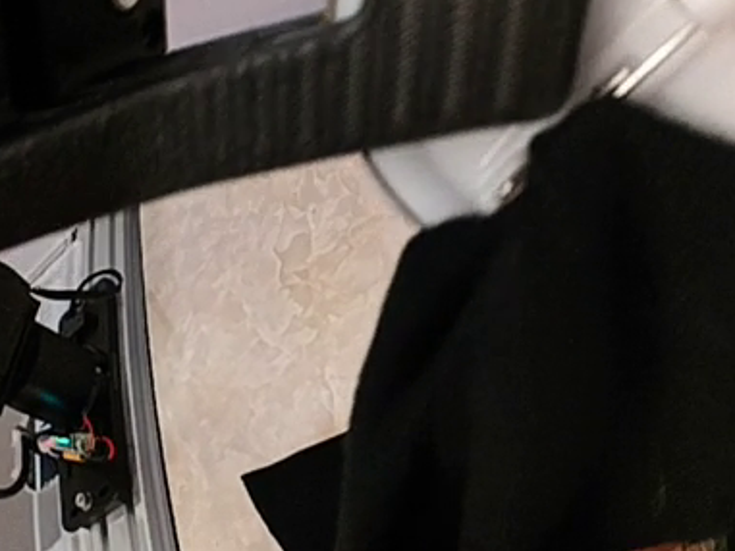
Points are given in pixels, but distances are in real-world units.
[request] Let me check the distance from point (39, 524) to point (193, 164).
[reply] Just about 0.477 m.
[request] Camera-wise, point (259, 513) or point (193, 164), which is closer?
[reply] Point (193, 164) is closer to the camera.
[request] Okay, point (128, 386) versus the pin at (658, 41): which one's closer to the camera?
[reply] The pin at (658, 41) is closer.
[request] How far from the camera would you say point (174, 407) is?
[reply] 0.395 m or so.
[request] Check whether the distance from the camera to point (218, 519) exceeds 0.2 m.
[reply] yes
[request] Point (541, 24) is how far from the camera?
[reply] Roughly 0.039 m.
